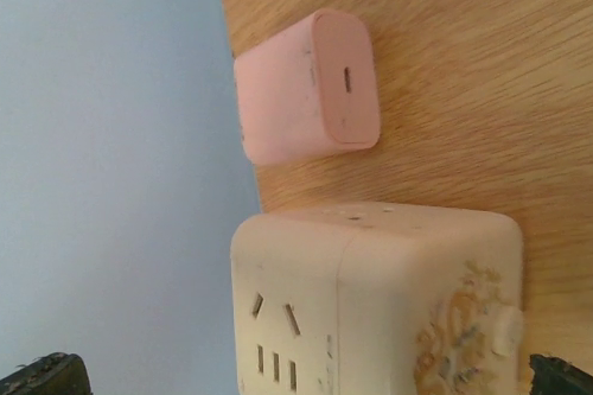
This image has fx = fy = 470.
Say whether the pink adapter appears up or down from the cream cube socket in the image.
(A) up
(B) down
(A) up
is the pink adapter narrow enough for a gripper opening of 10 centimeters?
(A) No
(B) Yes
(B) Yes
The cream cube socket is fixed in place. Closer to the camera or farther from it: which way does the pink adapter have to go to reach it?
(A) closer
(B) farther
(A) closer
